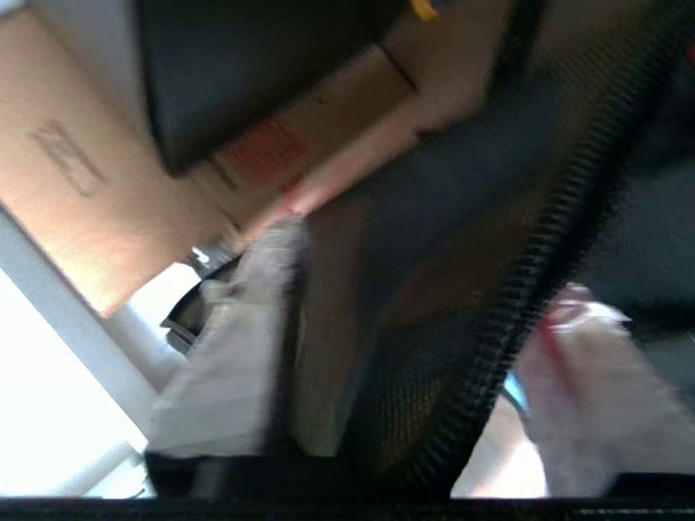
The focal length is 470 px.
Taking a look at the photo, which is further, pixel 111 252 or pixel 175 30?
pixel 111 252

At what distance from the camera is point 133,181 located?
15.23 inches

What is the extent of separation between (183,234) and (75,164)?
100mm

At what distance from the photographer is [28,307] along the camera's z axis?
0.640m

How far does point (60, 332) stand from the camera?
65.5cm

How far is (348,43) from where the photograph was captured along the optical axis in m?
0.389

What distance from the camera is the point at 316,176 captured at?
0.445m

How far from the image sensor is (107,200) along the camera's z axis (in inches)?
15.04

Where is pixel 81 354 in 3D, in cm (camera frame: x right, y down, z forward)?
(-37.3, 13.3, 66.0)

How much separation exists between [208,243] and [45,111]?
0.537 ft

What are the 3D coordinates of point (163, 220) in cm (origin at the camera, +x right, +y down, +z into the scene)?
(-15.2, -3.3, 38.9)

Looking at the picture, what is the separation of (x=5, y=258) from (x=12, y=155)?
41.5 centimetres

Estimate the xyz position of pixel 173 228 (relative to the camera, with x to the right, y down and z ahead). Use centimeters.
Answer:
(-14.5, -2.6, 39.1)

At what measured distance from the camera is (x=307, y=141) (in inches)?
16.89

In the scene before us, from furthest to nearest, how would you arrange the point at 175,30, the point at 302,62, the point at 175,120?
the point at 302,62 → the point at 175,120 → the point at 175,30

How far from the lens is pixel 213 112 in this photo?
12.83 inches

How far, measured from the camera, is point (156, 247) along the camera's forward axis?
0.387 metres

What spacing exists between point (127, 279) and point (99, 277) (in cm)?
2.1

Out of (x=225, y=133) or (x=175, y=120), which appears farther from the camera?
(x=225, y=133)

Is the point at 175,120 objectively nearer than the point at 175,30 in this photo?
No

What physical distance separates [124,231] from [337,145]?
0.653 ft

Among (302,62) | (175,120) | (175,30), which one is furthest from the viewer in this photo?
(302,62)

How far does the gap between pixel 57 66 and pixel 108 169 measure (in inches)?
3.66
